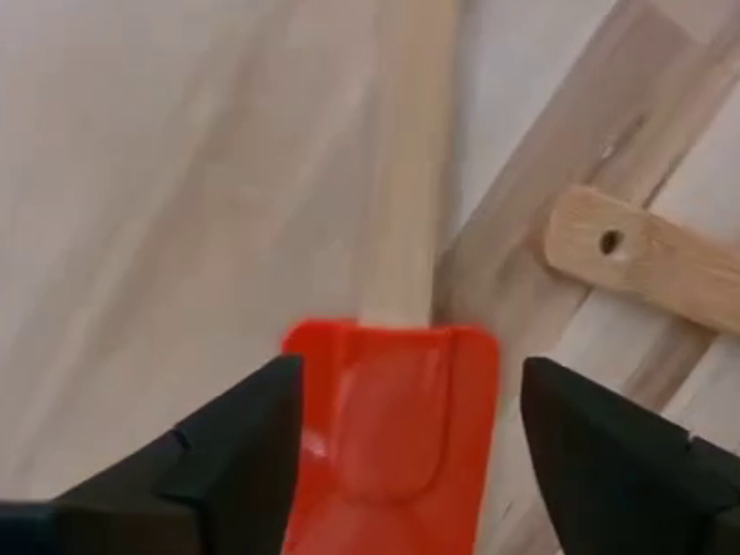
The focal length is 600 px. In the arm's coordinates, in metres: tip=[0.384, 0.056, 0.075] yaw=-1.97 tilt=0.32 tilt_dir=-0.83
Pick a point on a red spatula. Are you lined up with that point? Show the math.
Red spatula: at (400, 376)
Going straight down, the gripper lands at: (372, 349)
Error right in the picture ~ 0.008 m
Error up in the picture ~ -0.007 m
Picture right, in the arm's axes = (cos(yaw), sin(yaw)) = (cos(-1.97), sin(-1.97)) = (-0.389, -0.921)
Picture up, in the arm's axes = (-sin(yaw), cos(yaw)) = (0.921, -0.389)
Move = error right * picture right + error up * picture up = 0.008 * (-0.389, -0.921) + (-0.007) * (0.921, -0.389) = (-0.010, -0.005) m
Target = tip + move = (0.384, 0.056) + (-0.010, -0.005) = (0.374, 0.051) m
Length of the move = sqrt((-0.010)**2 + (-0.005)**2) = 0.011 m
Lined up (within 0.02 m)? 0.011 < 0.02, so yes
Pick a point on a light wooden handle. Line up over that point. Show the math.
Light wooden handle: at (616, 246)
Going straight down, the gripper lands at: (372, 349)
Error right in the picture ~ 0.072 m
Error up in the picture ~ 0.028 m
Picture right, in the arm's axes = (cos(yaw), sin(yaw)) = (cos(-1.97), sin(-1.97)) = (-0.389, -0.921)
Picture up, in the arm's axes = (-sin(yaw), cos(yaw)) = (0.921, -0.389)
Move = error right * picture right + error up * picture up = 0.072 * (-0.389, -0.921) + 0.028 * (0.921, -0.389) = (-0.002, -0.077) m
Target = tip + move = (0.384, 0.056) + (-0.002, -0.077) = (0.382, -0.021) m
Length of the move = sqrt((-0.002)**2 + (-0.077)**2) = 0.077 m
Lined up before moving (within 0.02 m)? 0.077 >= 0.02, so no
